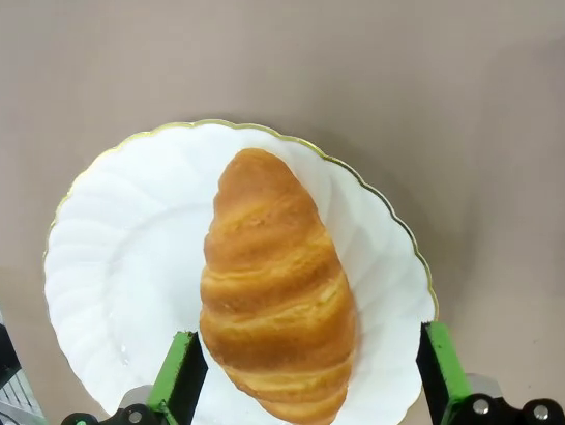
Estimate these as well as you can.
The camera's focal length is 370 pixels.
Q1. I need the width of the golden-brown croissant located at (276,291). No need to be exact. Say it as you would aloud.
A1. Six centimetres

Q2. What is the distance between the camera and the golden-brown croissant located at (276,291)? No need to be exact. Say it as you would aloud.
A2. Fourteen centimetres

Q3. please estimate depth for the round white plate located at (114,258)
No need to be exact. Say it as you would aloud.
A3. Nineteen centimetres

